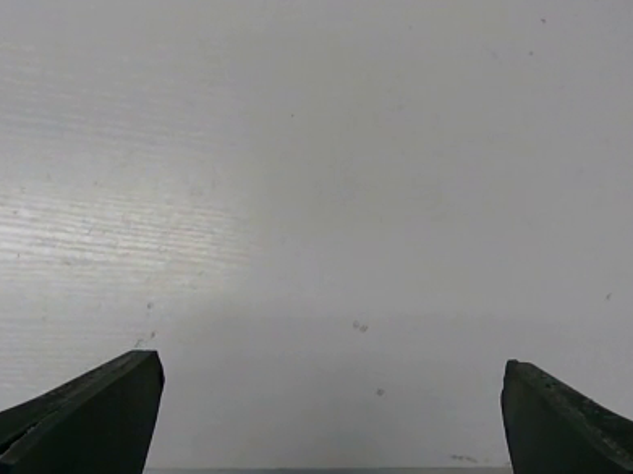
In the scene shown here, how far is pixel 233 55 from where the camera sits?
1.204ft

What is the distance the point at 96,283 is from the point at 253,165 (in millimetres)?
106

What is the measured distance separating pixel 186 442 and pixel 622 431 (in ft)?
0.962

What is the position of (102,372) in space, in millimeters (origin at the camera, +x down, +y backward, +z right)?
(27, -127, -43)

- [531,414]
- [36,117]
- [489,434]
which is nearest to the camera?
[531,414]

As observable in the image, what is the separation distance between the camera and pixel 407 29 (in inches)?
15.19

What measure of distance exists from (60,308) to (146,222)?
6.4 cm

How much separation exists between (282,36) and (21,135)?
0.491 feet

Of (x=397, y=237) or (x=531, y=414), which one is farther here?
(x=397, y=237)

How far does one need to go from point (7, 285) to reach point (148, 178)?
91 millimetres

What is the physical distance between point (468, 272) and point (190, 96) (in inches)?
7.44

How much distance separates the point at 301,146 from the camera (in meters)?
0.369

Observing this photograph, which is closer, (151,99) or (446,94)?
(151,99)

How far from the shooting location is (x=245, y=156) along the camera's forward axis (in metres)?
0.363

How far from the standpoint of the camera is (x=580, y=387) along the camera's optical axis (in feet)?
1.270

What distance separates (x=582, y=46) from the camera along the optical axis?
405 millimetres

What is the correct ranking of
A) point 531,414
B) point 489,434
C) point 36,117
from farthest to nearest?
point 489,434, point 36,117, point 531,414

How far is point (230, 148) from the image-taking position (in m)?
0.362

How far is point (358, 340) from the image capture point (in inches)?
14.40

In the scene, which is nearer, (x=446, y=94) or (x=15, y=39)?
(x=15, y=39)

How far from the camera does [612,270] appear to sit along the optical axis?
1.302 ft

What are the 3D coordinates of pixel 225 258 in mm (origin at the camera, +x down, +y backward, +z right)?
(12, -357, -50)

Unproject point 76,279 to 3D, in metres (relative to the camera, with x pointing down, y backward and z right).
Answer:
(0.023, -0.343, -0.127)
